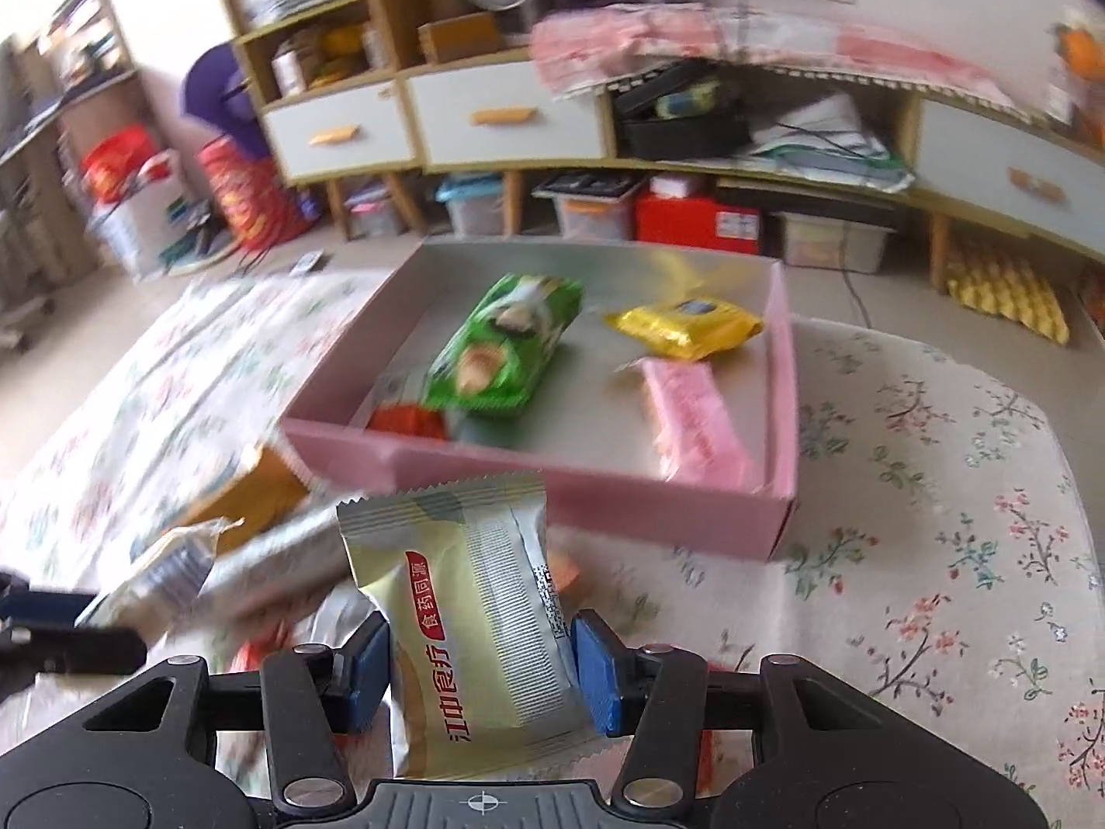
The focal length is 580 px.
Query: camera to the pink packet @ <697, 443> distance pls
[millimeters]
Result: 250
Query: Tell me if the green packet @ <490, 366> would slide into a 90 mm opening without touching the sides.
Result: Yes.
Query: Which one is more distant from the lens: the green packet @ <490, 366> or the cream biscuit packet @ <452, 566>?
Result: green packet
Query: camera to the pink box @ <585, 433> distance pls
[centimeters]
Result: 30.4
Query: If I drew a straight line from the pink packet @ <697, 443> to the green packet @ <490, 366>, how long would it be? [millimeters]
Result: 111
